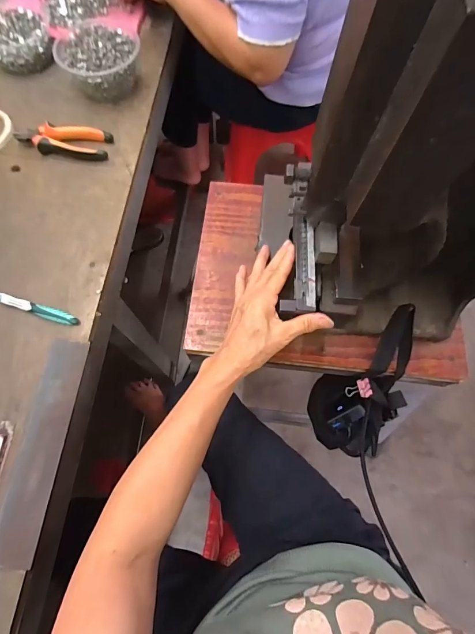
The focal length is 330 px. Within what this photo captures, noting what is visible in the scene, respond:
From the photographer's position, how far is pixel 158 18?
2.134ft

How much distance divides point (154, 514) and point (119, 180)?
0.466m

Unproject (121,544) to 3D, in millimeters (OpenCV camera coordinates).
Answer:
(-102, 201, 292)

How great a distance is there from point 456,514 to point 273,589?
0.914 metres

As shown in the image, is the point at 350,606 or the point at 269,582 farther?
the point at 269,582

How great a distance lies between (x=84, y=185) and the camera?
0.521m

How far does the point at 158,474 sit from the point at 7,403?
23.3 centimetres

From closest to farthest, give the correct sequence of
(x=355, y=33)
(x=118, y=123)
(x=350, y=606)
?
(x=355, y=33) < (x=350, y=606) < (x=118, y=123)

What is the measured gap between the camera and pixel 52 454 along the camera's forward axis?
382 millimetres

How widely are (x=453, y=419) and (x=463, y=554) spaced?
14.74 inches

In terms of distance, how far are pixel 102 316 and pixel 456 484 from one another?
45.62 inches

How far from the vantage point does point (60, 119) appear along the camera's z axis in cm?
55.7

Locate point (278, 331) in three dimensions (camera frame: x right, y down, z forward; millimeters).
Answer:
(44, 16, 360)

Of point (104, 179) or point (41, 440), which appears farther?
point (104, 179)

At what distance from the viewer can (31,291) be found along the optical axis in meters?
0.454

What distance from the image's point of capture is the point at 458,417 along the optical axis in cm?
105.9

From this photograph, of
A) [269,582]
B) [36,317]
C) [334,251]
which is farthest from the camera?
[36,317]

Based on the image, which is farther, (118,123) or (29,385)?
(118,123)

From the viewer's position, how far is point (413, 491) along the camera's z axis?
101.9cm

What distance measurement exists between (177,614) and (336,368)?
0.395 metres

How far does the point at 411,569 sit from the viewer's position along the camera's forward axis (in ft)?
2.904

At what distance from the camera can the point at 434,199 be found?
246mm

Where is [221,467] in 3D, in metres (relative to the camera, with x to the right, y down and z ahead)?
(-0.026, 0.237, 0.523)
